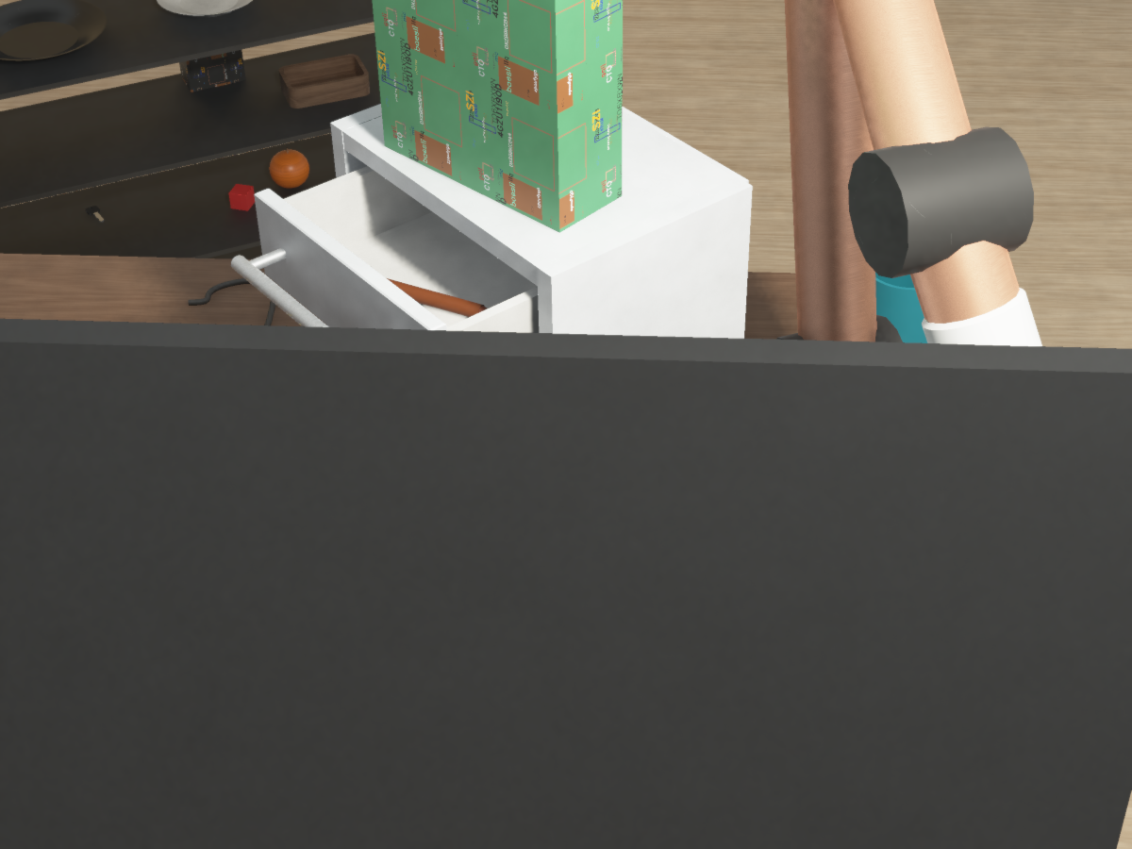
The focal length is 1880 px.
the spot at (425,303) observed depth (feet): 4.2
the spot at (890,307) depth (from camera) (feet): 5.4
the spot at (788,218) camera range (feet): 11.4
